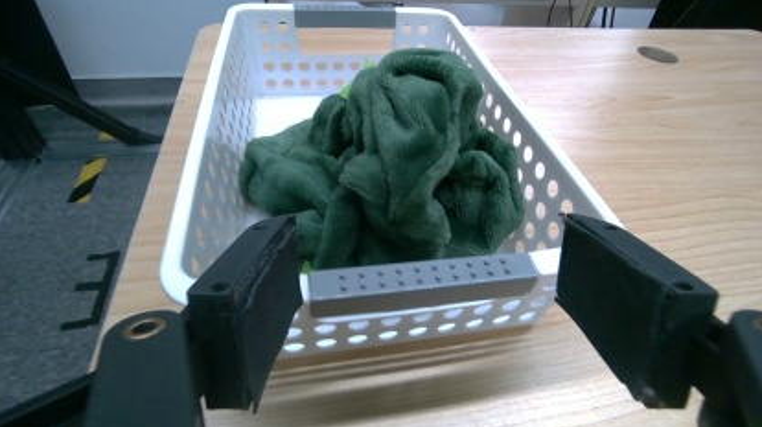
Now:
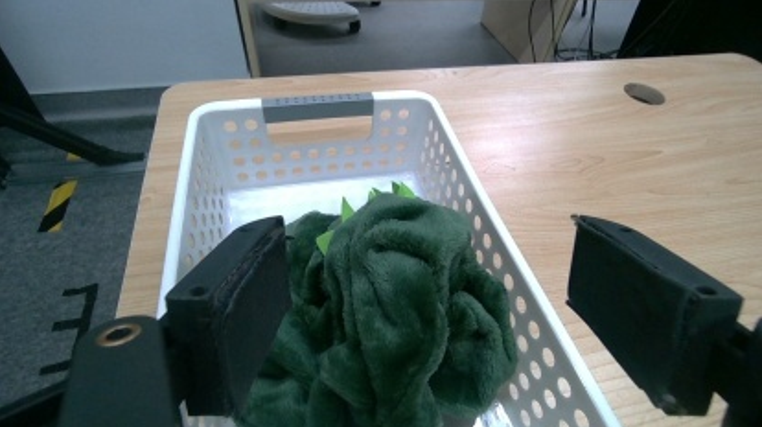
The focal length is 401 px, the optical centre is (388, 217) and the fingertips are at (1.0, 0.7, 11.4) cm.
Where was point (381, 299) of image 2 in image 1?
[398, 107]
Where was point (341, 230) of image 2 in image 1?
[364, 71]
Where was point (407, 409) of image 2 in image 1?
[418, 196]
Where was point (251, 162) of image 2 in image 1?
[280, 69]
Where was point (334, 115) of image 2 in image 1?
[359, 25]
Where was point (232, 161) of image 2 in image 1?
[263, 64]
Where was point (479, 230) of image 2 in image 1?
[490, 107]
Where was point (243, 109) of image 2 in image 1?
[277, 10]
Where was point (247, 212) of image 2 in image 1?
[272, 122]
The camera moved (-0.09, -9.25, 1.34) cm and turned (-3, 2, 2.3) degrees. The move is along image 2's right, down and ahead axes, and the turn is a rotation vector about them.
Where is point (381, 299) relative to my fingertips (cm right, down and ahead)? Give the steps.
Match in image 1: (398, 107)
Lens distortion: small
Corrected for the turn = (398, 107) rotated by (3, -2, -2.3) degrees = (379, 84)
Shift in y = 84 - 299 = -215 px
Pixels from centre = 84 - 217 = -133 px
Depth = (focal length * move down - pixels from centre * move ahead) / shift = (401 * (-9.25) - (-133) * 1.34) / (-215) = (-3709.25 - (-178.22)) / (-215) = -3531.03 / (-215) = 16.4 cm
Right of the camera = (x - centre x) * depth / focal length = (381 - 388) * 16.4 / 401 = -0.3 cm
Down from the camera = (y - centre y) * depth / focal length = (299 - 217) * 16.4 / 401 = 3.4 cm
From the fingertips = (right, down, depth) - fingertips = (-0.3, 3.4, 16.4) - (1.0, 0.7, 11.4) = (-1.3, 2.7, 5.0) cm
If I closed now, would that point be between the fingertips? no
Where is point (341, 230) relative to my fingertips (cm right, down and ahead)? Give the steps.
Match in image 1: (364, 71)
Lens distortion: small
Corrected for the turn = (364, 71) rotated by (3, -2, -2.3) degrees = (343, 48)
Shift in y = 48 - 230 = -182 px
Pixels from centre = 48 - 217 = -169 px
Depth = (focal length * move down - pixels from centre * move ahead) / shift = (401 * (-9.25) - (-169) * 1.34) / (-182) = (-3709.25 - (-226.46)) / (-182) = -3482.79 / (-182) = 19.1 cm
Right of the camera = (x - centre x) * depth / focal length = (341 - 388) * 19.1 / 401 = -2.2 cm
Down from the camera = (y - centre y) * depth / focal length = (230 - 217) * 19.1 / 401 = 0.6 cm
From the fingertips = (right, down, depth) - fingertips = (-2.2, 0.6, 19.1) - (1.0, 0.7, 11.4) = (-3.2, -0.1, 7.7) cm
If I closed now, would that point be between the fingertips? no
